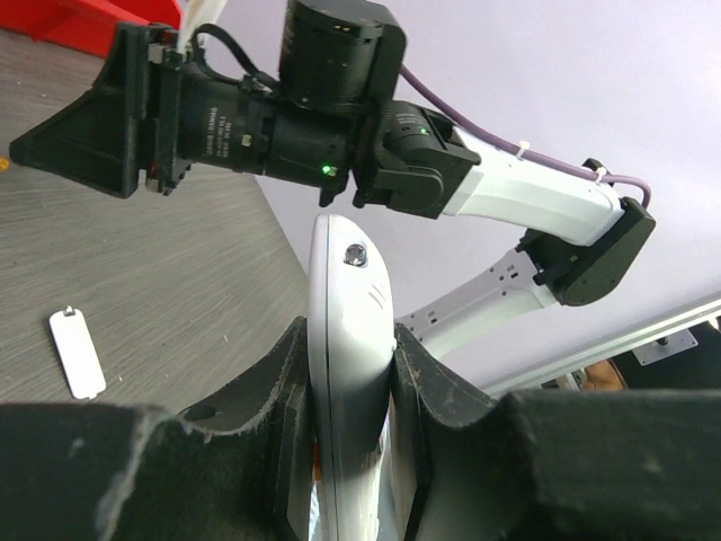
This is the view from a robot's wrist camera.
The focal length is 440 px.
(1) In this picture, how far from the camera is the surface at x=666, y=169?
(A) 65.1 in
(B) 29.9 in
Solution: (B)
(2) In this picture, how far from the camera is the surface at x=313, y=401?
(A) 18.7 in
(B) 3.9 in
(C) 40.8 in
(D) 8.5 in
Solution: (B)
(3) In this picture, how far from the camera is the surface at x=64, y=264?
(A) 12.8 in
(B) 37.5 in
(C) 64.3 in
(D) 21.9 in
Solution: (A)
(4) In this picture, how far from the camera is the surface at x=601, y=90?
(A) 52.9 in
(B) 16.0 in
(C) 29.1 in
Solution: (C)
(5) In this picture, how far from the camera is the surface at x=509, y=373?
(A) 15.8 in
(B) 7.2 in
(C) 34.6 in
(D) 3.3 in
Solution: (C)
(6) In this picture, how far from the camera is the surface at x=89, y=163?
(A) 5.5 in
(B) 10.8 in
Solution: (B)
